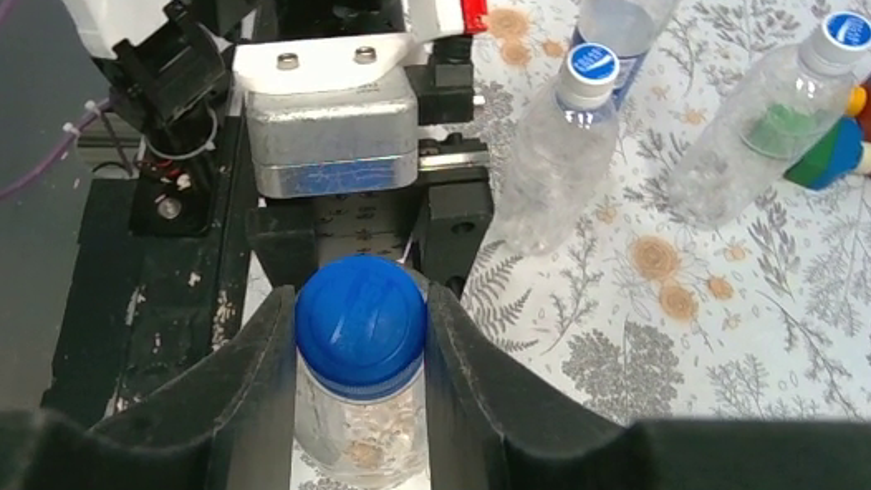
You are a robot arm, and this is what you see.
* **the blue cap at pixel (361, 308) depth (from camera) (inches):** 5.5
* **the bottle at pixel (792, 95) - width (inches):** 2.5
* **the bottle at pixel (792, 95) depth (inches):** 16.1
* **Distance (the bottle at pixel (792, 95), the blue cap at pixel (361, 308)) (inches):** 15.5
